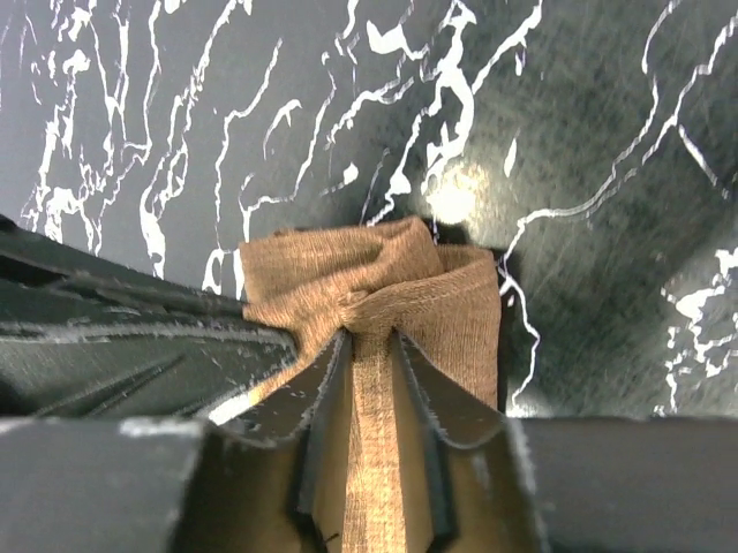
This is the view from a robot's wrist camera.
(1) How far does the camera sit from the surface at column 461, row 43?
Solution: I'd say 14.5cm.
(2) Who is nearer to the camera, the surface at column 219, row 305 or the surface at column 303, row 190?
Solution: Closer: the surface at column 219, row 305
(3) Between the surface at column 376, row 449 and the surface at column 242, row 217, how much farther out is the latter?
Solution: About 4.5cm further away.
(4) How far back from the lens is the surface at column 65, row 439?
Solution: Its depth is about 3.3cm.
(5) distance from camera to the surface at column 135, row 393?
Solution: 12.3cm, roughly.
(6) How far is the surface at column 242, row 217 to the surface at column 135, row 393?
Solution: ~9.8cm
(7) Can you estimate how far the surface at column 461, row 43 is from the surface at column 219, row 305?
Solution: Roughly 11.3cm in a straight line.
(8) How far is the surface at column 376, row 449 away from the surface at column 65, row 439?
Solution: They're about 13.3cm apart.
